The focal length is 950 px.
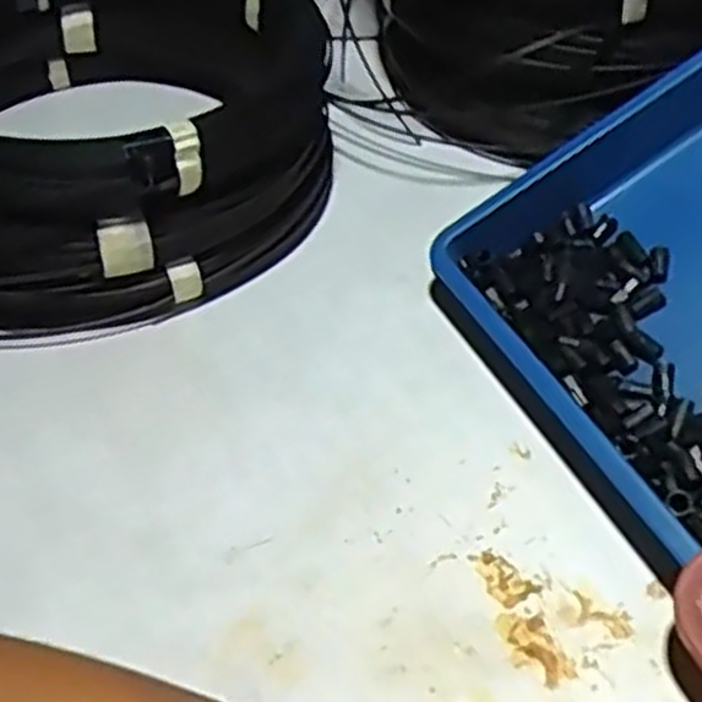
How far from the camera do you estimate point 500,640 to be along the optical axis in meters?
0.386

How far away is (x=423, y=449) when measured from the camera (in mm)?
456

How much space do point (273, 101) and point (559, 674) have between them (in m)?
0.316

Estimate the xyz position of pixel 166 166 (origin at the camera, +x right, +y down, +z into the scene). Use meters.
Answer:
(-0.090, -0.090, 0.460)

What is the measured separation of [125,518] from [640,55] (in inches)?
14.98

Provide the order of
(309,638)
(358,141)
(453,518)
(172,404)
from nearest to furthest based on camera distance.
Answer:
(309,638) → (453,518) → (172,404) → (358,141)

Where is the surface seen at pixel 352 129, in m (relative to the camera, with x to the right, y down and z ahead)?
(0.001, -0.147, 0.632)

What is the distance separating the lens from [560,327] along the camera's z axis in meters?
0.489

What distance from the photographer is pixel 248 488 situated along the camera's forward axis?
0.436 meters

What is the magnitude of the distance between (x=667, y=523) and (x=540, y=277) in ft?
0.529

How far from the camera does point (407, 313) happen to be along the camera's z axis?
52.0 cm

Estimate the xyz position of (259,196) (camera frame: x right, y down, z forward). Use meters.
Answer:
(-0.050, -0.083, 0.513)

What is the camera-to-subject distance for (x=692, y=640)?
34.3 centimetres

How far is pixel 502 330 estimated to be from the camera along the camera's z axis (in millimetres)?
496

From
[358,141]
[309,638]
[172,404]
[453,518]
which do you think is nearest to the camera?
[309,638]

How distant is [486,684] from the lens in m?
0.371

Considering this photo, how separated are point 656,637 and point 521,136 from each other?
0.321 meters

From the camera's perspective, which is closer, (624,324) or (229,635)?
(229,635)

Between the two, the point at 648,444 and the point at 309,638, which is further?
the point at 648,444

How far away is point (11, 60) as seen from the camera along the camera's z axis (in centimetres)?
63.9

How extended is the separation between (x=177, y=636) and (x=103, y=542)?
57 mm

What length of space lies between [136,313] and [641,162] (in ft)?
0.949
